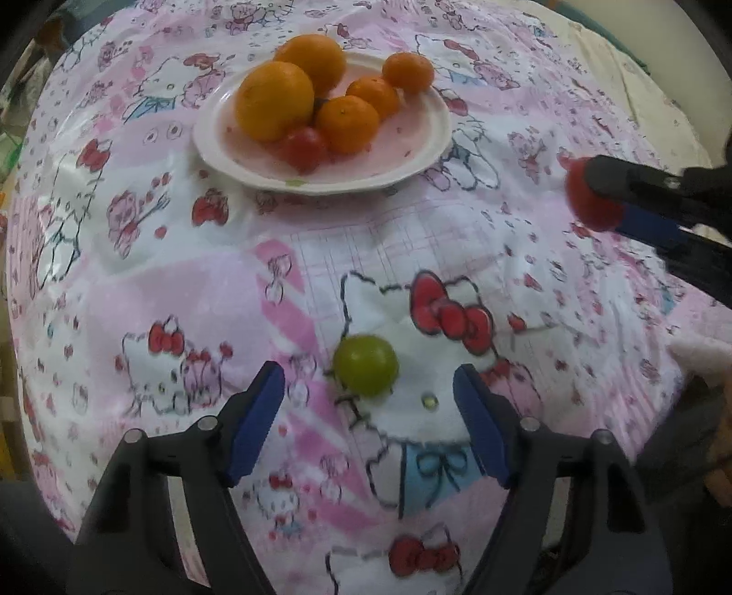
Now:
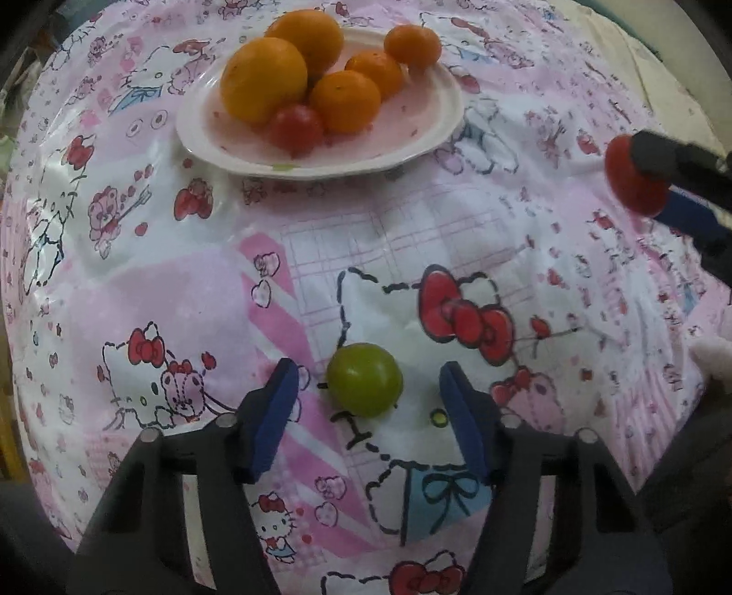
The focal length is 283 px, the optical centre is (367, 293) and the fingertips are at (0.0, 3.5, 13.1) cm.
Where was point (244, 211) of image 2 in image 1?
[258, 220]
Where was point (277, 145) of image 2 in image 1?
[287, 161]
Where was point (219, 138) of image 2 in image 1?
[232, 152]
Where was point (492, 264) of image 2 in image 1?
[475, 269]
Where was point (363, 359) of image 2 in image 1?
[364, 347]
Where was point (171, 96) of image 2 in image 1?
[185, 108]
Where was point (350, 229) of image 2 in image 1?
[351, 237]
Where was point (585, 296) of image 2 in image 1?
[560, 298]
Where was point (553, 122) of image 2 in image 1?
[534, 141]
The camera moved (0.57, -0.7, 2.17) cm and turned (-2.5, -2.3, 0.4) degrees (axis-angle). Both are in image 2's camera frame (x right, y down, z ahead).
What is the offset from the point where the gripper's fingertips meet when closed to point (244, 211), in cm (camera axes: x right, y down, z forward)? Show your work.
Same point in image 1: (258, 220)
Lens distortion: too large to triangulate
Estimated depth: about 13.8 cm
Right of the camera: about -6.7 cm
Down from the camera: about -4.4 cm
From the fingertips = (right, down, depth) - fingertips = (-6.7, -4.4, 13.8) - (0.0, 3.5, 13.1) = (-6.7, -7.9, 0.7) cm
Between the fingers? no
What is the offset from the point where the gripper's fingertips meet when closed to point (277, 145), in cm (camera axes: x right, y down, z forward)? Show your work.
Same point in image 1: (287, 161)
Lens distortion: too large to triangulate
Estimated depth: about 14.3 cm
Right of the camera: about -5.3 cm
Down from the camera: about -8.7 cm
From the fingertips = (right, down, depth) - fingertips = (-5.3, -8.7, 14.3) - (0.0, 3.5, 13.1) = (-5.3, -12.2, 1.2) cm
Between the fingers? no
